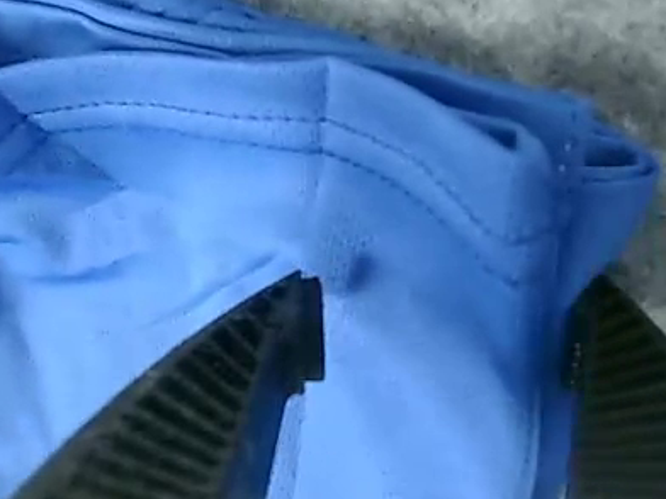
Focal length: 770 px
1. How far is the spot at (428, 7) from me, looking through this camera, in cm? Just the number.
12.5
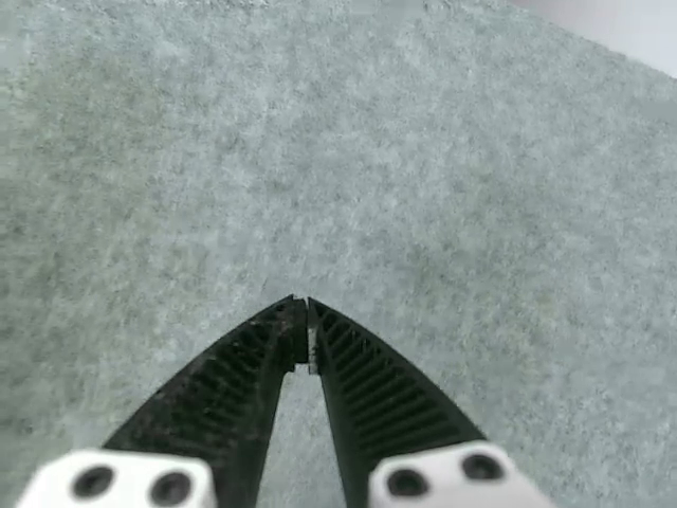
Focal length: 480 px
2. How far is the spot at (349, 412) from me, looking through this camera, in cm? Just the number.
9.5
